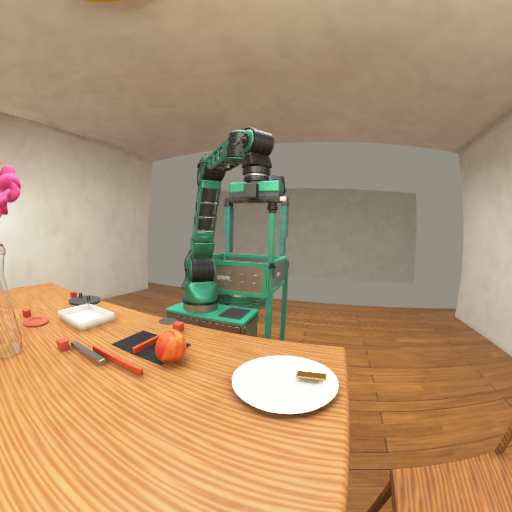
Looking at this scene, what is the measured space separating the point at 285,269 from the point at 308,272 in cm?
587.9

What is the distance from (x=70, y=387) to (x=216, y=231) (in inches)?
309.58

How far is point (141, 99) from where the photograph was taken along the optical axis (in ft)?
7.111

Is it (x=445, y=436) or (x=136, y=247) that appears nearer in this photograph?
(x=445, y=436)

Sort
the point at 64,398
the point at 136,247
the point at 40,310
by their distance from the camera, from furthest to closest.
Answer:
1. the point at 136,247
2. the point at 40,310
3. the point at 64,398

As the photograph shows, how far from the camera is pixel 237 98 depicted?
2.346 m

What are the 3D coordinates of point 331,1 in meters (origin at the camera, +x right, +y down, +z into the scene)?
(0.510, -1.720, 0.865)

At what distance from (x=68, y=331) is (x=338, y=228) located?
7.035 m

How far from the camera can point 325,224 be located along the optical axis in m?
6.943

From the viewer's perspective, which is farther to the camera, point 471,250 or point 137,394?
point 471,250

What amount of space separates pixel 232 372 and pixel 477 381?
2.228 m

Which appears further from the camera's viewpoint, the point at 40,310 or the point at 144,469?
the point at 40,310

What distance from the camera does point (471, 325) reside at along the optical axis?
2346 millimetres

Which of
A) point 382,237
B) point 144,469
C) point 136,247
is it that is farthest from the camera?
point 382,237

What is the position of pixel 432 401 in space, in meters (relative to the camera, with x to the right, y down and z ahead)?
(1.302, 1.073, 1.165)

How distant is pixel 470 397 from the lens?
1.047 m

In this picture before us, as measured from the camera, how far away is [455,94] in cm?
143.5

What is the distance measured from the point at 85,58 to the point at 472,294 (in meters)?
5.490

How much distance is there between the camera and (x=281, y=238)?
0.550 metres

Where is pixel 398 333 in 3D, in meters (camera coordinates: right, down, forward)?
(1.831, 0.996, 2.550)

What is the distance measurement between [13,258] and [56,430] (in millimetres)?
3351

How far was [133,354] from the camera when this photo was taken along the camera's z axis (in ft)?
1.962

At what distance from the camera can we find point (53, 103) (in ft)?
5.591
